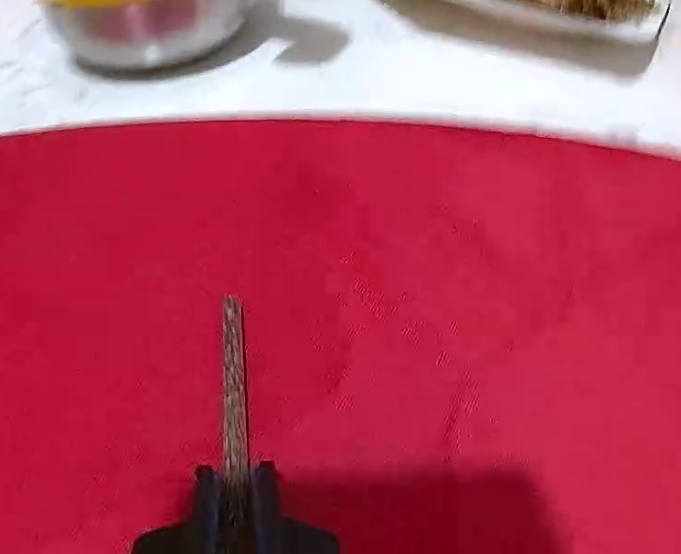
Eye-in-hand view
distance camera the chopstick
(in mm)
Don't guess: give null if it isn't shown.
141 mm

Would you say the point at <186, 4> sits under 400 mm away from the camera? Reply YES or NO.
YES

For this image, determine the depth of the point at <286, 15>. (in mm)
270 mm

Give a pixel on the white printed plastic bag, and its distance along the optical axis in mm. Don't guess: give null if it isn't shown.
null

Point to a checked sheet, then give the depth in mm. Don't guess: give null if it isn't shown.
null

